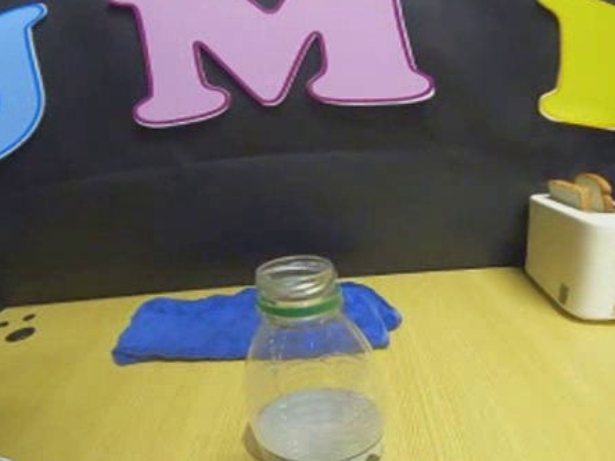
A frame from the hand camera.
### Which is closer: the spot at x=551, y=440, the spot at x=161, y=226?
spot at x=551, y=440

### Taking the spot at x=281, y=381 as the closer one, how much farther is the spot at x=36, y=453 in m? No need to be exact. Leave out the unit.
0.16

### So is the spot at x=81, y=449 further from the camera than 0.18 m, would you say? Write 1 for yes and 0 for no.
1

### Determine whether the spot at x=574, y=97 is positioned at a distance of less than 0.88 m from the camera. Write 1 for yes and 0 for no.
1

